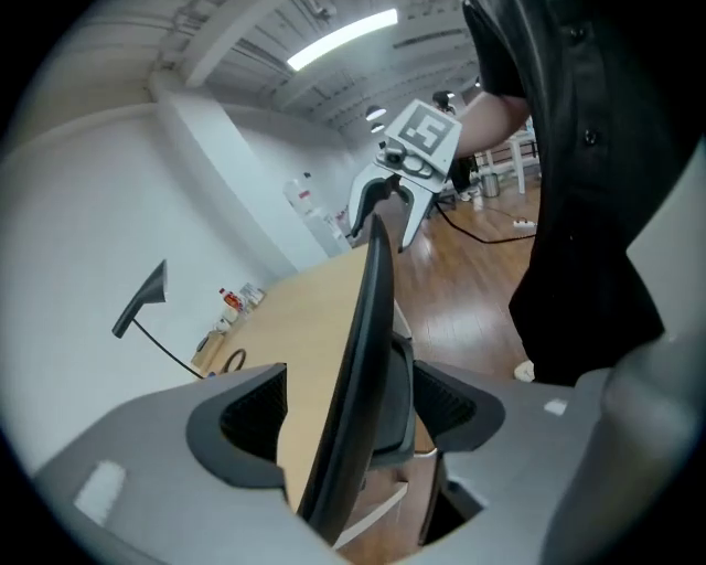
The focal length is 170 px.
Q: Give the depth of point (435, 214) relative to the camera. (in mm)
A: 2218 millimeters
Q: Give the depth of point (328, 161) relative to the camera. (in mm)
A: 3518 millimeters
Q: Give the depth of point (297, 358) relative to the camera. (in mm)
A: 442 millimeters
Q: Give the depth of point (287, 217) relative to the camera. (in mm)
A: 1455 millimeters
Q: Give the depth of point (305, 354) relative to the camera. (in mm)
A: 438 millimeters
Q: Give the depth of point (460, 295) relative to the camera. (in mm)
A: 1134 millimeters
